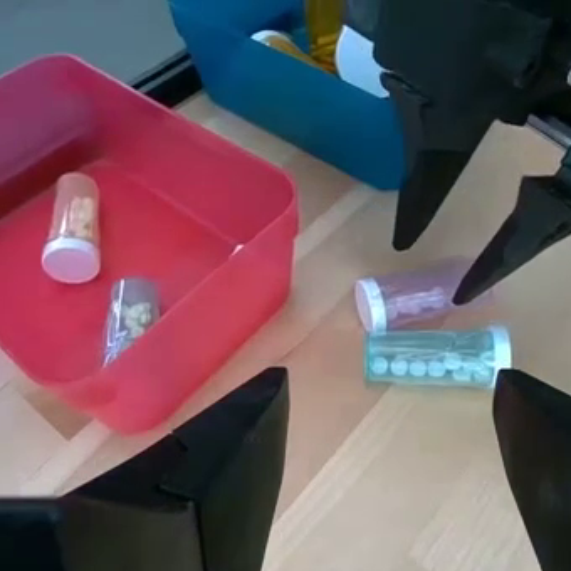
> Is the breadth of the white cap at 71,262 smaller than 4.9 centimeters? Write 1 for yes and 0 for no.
1
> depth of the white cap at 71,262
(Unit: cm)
27.5
